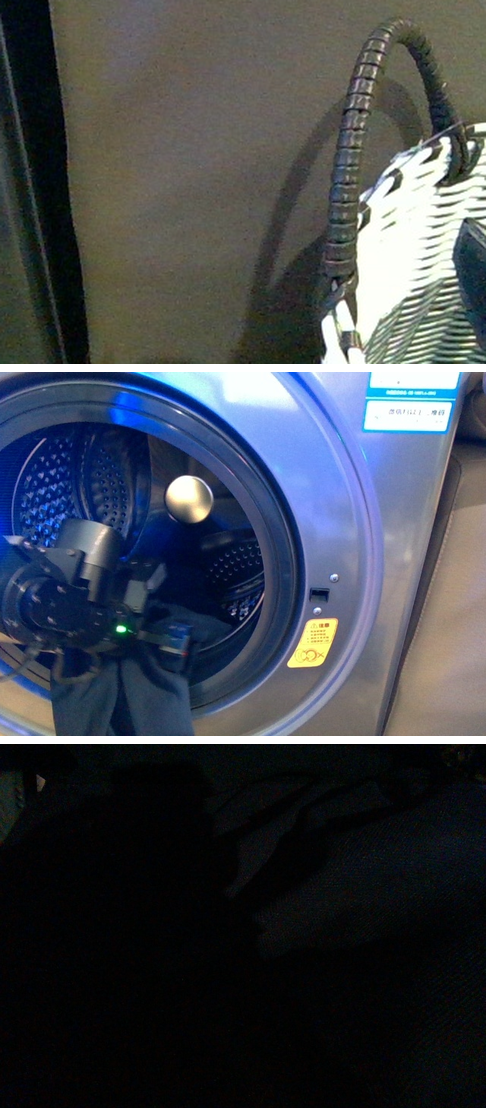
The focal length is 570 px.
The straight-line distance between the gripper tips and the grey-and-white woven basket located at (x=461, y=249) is 4.4 cm.
